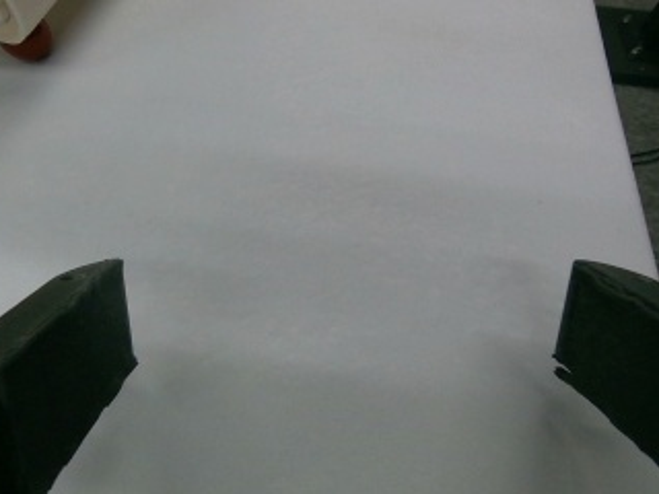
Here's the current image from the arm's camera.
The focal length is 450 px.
pixel column 180, row 324 distance to camera: 11 centimeters
range to pixel column 217, row 106: 15 centimeters
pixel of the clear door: Not in frame
the red knob located at column 31, row 42 / pixel column 342, row 241 distance: 14 centimeters
